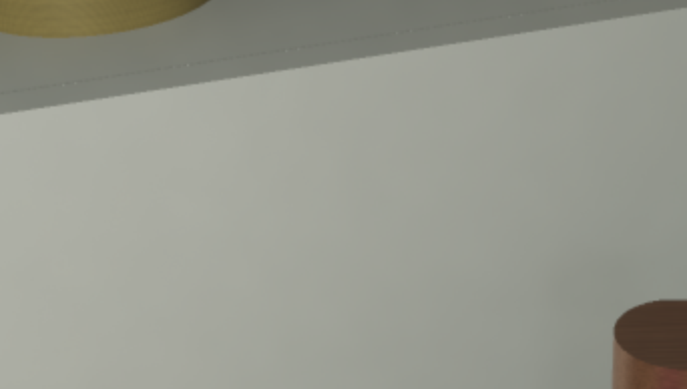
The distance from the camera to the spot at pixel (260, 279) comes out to 41.4 cm.
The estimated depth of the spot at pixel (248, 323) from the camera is 41.9 cm.
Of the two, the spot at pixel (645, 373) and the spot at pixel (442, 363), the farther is the spot at pixel (442, 363).
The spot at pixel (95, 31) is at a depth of 42.2 cm.
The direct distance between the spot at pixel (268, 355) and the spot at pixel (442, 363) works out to 5.5 cm.
